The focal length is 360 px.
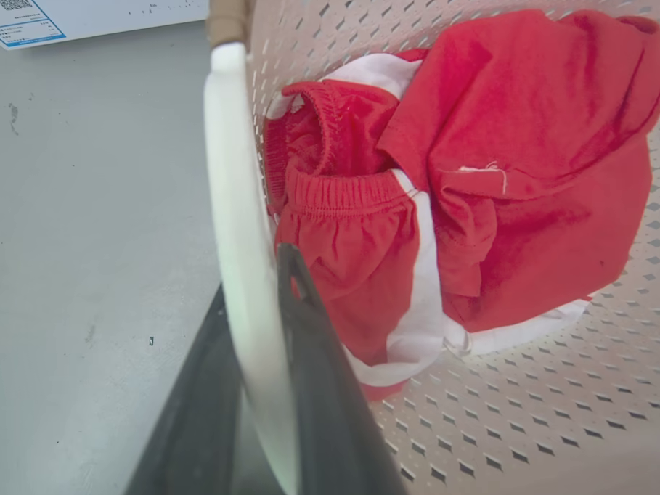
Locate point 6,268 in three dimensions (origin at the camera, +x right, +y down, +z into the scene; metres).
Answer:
(-0.382, 0.027, 0.366)

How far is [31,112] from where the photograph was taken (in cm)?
37.6

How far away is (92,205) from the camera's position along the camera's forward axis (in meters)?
0.37

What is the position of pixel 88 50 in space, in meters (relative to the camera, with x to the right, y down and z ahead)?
(-0.301, -0.250, 0.393)

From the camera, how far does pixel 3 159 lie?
1.209ft

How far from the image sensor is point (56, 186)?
1.237ft

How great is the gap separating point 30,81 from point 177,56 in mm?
187

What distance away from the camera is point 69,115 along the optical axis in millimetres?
383

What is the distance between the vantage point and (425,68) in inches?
8.17

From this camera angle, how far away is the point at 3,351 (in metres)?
0.36

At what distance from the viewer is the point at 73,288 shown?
0.38 m

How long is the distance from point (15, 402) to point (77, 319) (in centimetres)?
12.0

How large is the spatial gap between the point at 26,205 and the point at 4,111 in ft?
0.40

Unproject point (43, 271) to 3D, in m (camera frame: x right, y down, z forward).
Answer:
(-0.336, 0.030, 0.372)

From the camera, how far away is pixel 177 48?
0.41m
